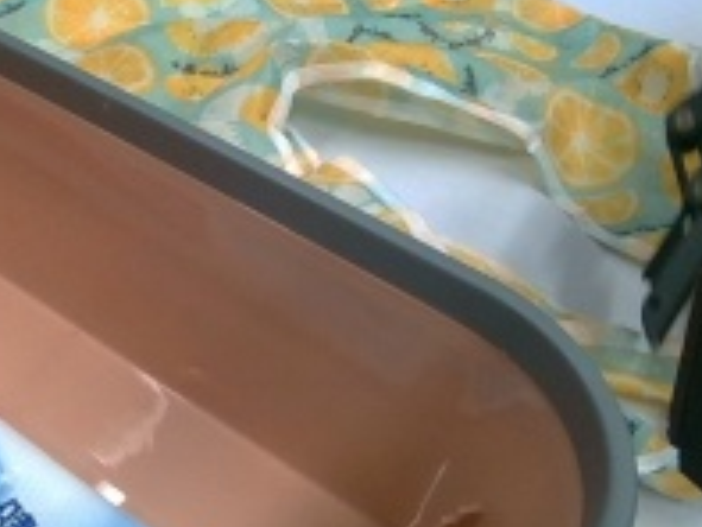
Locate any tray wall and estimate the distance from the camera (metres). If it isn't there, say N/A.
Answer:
(279, 218), 0.174 metres
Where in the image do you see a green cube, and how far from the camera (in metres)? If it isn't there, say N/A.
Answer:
N/A
